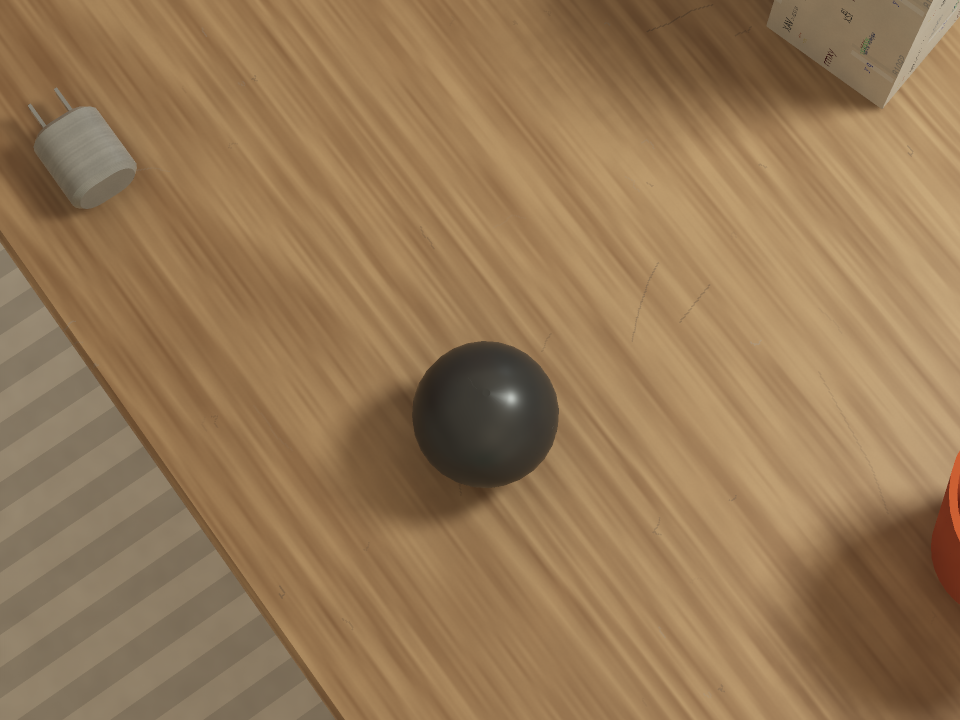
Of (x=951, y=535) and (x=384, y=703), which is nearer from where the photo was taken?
(x=951, y=535)

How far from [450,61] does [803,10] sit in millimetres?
149

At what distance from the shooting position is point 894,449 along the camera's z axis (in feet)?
2.601

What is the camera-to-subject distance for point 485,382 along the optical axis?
741 mm

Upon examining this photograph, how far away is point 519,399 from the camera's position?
0.741 metres

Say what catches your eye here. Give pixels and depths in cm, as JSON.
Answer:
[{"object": "charger", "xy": [83, 155], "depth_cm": 80.4}]

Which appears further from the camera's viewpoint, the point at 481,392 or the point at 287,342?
the point at 287,342

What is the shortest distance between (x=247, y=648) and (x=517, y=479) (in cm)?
93.5

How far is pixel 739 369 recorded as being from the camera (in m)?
0.803

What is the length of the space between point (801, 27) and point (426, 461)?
0.242 meters

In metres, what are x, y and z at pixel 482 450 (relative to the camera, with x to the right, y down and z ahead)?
(0.001, 0.034, 0.741)

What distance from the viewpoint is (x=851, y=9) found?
2.601ft

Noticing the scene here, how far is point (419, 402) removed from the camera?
2.475 feet

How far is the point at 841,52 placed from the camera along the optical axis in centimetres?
82.5

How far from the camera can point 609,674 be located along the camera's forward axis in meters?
0.764

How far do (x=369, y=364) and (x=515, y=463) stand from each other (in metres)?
0.088

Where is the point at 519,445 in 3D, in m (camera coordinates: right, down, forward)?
(0.015, 0.032, 0.743)

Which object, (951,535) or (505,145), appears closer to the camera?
(951,535)
